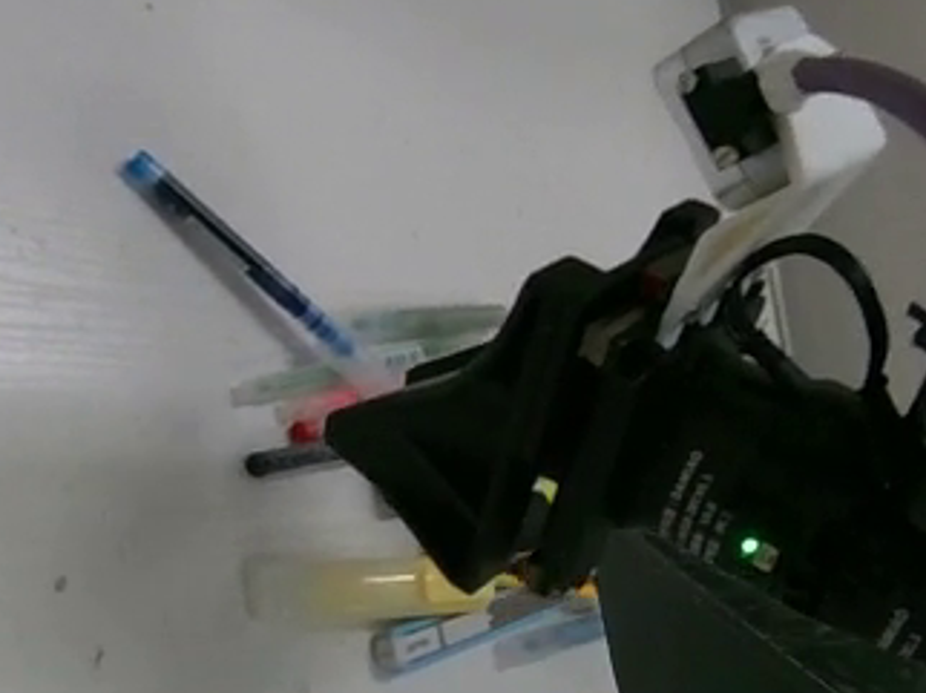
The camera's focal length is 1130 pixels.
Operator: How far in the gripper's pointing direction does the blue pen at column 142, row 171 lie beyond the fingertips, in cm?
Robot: About 24.2 centimeters.
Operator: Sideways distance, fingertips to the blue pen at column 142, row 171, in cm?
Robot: 5.2 centimeters to the left or so.
